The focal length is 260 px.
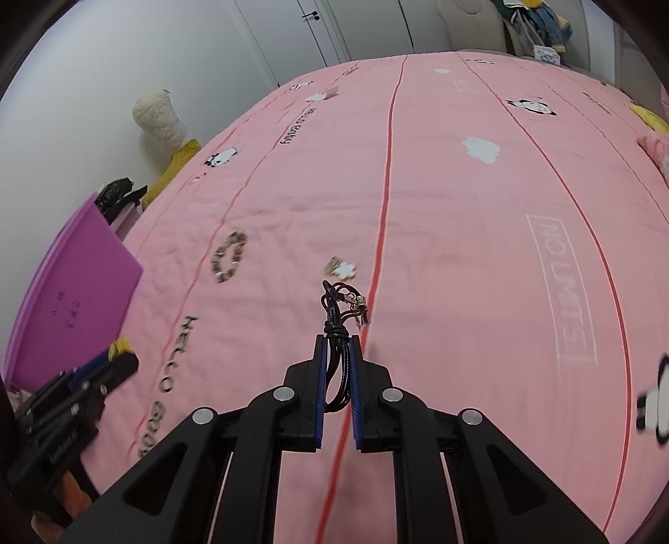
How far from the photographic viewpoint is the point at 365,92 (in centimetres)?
54.9

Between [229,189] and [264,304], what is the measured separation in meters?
0.289

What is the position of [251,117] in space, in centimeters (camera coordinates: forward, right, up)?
(70.4, -28.7, 57.0)

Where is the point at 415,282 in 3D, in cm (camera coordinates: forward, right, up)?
(21.5, 6.8, 0.3)

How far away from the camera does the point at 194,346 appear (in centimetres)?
25.2

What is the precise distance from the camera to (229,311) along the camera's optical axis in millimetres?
264

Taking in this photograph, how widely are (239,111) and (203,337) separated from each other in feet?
8.866

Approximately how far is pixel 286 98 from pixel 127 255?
2.488 ft

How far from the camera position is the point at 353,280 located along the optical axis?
0.236 meters

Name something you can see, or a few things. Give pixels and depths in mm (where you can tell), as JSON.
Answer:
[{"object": "black cord necklace", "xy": [340, 314]}, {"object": "beaded bracelet", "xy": [229, 256]}, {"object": "white flower charm", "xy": [343, 268], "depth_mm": 247}, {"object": "purple box", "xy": [70, 293]}]

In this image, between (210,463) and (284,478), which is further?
(284,478)

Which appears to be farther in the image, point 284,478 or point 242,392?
point 242,392

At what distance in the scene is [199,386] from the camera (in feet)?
0.728

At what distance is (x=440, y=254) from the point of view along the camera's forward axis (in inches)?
8.72

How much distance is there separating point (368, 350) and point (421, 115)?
1.450 feet

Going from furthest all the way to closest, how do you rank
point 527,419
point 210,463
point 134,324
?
1. point 134,324
2. point 527,419
3. point 210,463

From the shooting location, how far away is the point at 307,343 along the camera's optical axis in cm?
21.6

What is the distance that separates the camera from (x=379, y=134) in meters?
0.382
